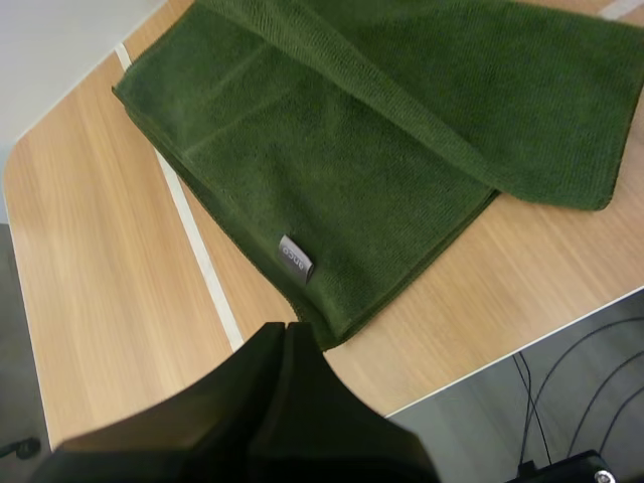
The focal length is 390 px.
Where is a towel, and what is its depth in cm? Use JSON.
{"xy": [352, 151], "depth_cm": 28.6}
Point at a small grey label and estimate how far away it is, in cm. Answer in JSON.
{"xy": [297, 259], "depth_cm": 28.5}
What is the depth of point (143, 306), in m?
0.351
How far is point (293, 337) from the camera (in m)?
0.106
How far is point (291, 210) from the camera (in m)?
0.296
